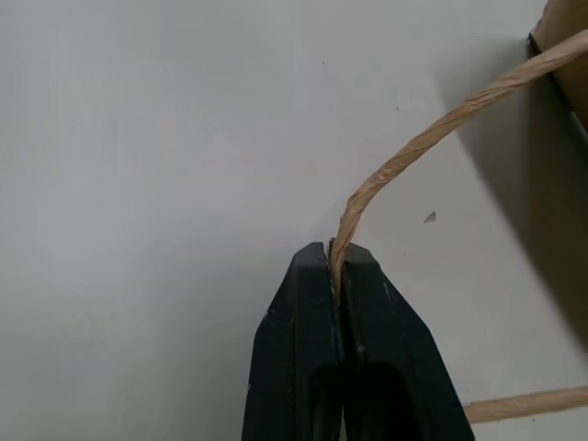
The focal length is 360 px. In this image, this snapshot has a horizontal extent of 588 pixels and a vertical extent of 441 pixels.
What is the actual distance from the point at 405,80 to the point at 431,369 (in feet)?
0.323

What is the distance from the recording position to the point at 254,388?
5.7cm

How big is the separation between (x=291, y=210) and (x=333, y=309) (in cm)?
4.4

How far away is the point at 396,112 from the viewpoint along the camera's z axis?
0.385 ft

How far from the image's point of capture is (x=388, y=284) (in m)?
0.076

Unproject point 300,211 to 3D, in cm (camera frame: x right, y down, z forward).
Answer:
(0.3, -0.2, 10.6)

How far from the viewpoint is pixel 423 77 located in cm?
12.5

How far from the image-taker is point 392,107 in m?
0.118

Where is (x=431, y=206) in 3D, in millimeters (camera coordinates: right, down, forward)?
(41, -4, 105)

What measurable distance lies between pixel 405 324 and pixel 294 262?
2.5 cm

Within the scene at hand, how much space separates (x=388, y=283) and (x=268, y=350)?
0.098 ft

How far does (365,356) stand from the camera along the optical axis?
0.059 m

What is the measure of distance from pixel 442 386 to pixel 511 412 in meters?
0.040

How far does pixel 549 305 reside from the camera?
11.0 cm

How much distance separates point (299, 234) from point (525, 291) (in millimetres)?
72

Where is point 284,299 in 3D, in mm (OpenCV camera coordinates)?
(-1, 15, 70)

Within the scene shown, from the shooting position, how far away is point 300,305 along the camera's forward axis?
0.218 ft

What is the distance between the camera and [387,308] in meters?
0.067

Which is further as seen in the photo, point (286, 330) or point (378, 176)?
point (378, 176)
